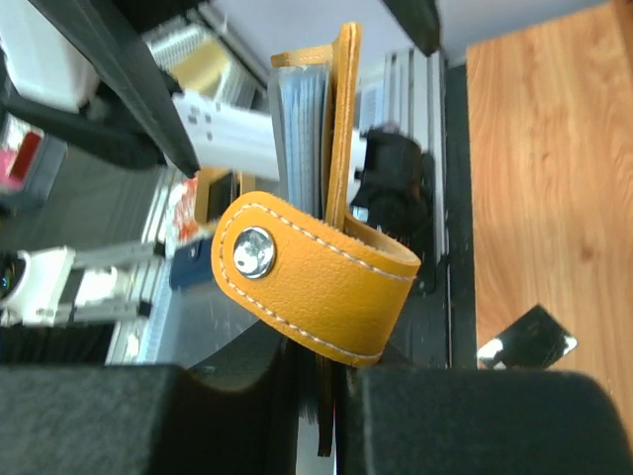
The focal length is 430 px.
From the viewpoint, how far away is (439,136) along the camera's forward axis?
581 millimetres

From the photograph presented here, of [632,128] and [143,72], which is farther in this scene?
[632,128]

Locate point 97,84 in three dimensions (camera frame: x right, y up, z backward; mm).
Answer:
(-193, 135, -383)

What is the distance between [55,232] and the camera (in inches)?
110.79

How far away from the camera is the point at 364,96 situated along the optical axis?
26.98 inches

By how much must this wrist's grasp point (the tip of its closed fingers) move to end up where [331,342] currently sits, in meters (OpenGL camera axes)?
(0.001, -0.001, 0.070)

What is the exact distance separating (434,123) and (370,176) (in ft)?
0.75

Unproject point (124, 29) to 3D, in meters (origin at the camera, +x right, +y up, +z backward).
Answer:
(-0.061, 0.066, -0.137)

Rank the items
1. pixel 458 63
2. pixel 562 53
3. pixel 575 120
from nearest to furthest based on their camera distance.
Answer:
pixel 575 120 < pixel 562 53 < pixel 458 63

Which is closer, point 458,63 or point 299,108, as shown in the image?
point 299,108

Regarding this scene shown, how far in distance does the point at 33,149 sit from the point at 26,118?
10.890 feet

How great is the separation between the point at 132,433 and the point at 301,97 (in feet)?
0.23

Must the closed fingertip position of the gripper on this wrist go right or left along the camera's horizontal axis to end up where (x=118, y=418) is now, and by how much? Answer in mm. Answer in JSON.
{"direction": "left", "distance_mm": 17}

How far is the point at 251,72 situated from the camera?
731 mm

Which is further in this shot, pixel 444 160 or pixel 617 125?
pixel 444 160

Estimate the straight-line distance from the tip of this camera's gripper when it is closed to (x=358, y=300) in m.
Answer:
0.07

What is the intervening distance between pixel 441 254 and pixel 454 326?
8.9 cm

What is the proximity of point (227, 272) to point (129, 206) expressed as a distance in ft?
8.55

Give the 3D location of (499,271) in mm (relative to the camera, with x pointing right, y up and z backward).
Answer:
(205, -38, -464)

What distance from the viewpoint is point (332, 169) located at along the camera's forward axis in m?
0.09

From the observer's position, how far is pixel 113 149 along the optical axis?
0.40m

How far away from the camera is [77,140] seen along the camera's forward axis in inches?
15.49

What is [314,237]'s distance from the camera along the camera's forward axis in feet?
0.26

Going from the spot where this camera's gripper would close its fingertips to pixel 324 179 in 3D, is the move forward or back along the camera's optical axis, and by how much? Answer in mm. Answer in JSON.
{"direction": "back", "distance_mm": 61}

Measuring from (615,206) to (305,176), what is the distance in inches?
18.31

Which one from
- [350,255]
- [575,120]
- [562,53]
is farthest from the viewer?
[562,53]

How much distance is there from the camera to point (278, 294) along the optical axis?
8.0 centimetres
